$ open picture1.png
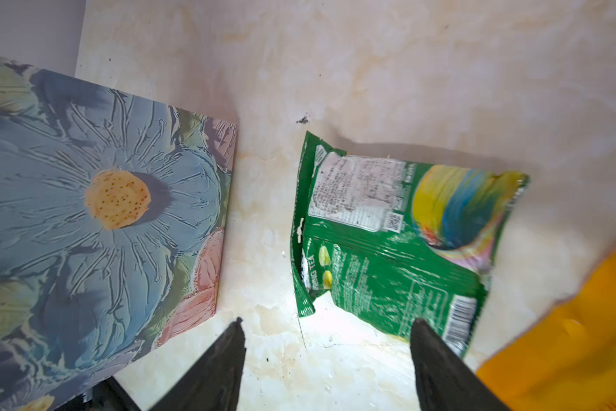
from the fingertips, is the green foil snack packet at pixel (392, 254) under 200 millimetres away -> Yep.
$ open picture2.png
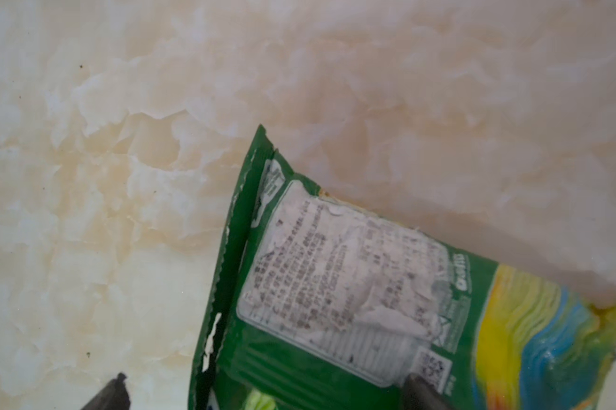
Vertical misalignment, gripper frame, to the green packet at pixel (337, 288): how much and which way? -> 21 millimetres up.
